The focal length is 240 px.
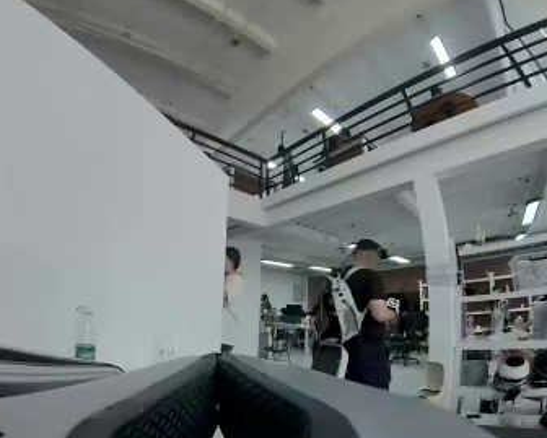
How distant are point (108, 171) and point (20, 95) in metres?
0.666

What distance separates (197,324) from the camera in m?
1.249

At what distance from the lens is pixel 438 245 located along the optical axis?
2137 millimetres

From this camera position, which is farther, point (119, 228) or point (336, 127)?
point (336, 127)

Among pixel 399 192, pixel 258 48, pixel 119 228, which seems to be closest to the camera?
pixel 119 228

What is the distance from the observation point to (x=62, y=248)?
84.4cm

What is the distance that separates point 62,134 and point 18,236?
0.570 m

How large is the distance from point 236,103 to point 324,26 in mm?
2466

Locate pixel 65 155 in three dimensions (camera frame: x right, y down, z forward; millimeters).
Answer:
(-1009, -342, 932)

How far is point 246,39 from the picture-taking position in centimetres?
414.9

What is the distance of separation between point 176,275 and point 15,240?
0.822 m

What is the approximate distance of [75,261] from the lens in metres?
0.873

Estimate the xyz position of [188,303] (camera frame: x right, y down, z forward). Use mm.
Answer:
(-461, 468, 1235)

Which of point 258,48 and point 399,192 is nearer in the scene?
point 399,192

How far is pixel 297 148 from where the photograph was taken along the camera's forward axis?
426.8cm

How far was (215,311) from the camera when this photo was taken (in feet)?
4.477

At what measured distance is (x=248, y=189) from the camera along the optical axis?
13.306 ft

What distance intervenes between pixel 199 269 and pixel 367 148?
2804 mm

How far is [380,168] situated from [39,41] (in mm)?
3171

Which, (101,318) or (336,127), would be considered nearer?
(101,318)

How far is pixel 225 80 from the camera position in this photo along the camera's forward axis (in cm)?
496.5

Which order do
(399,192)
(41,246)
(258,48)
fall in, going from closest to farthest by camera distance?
1. (41,246)
2. (399,192)
3. (258,48)

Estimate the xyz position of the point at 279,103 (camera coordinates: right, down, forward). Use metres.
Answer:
(0.162, -2.258, 4.632)
